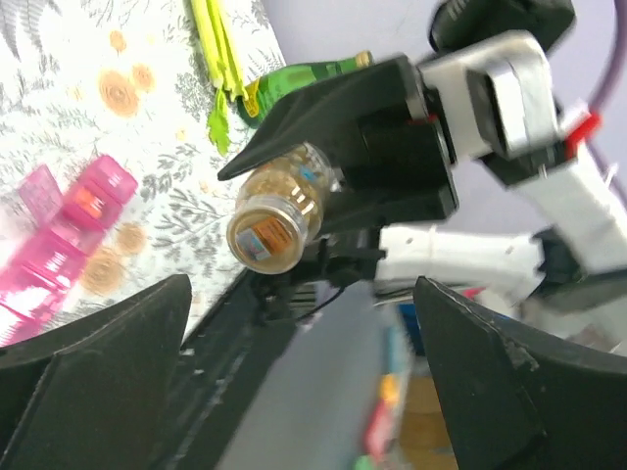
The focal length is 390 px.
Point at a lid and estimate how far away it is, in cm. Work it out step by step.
Location: (266, 232)
Edge pixels: (236, 211), (300, 257)
Size in the image = √((300 - 236)² + (257 - 211)²) = 79 px
Real size ≈ 3.9 cm
Distance from the camera = focal length × real size / size in the image = 390 × 3.9 / 79 = 19.3 cm
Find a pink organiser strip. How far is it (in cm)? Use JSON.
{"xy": [74, 219], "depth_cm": 29.3}
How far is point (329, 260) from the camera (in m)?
0.506
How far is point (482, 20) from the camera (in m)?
0.231
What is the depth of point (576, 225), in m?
0.369
